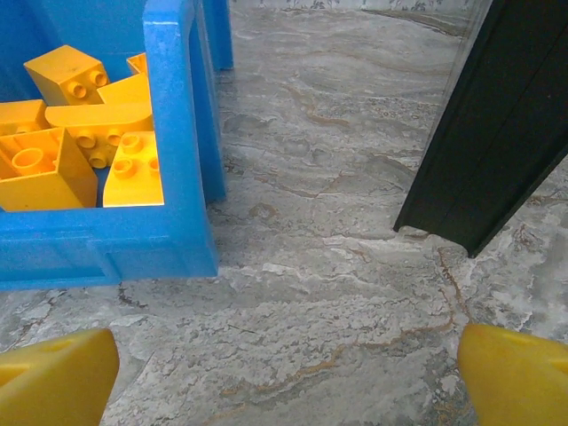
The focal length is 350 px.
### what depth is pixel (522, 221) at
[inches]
7.6 inches

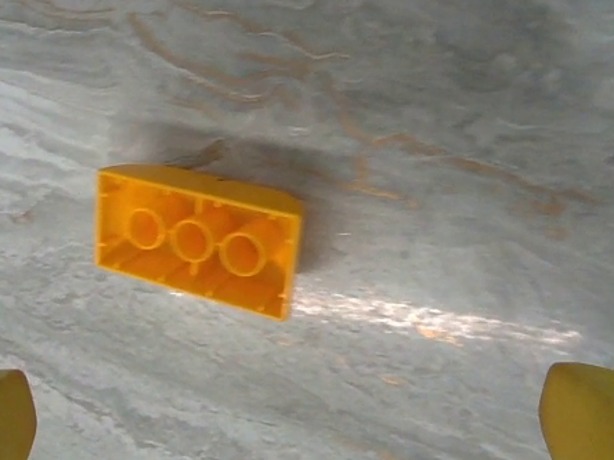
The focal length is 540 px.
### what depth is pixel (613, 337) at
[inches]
5.8 inches

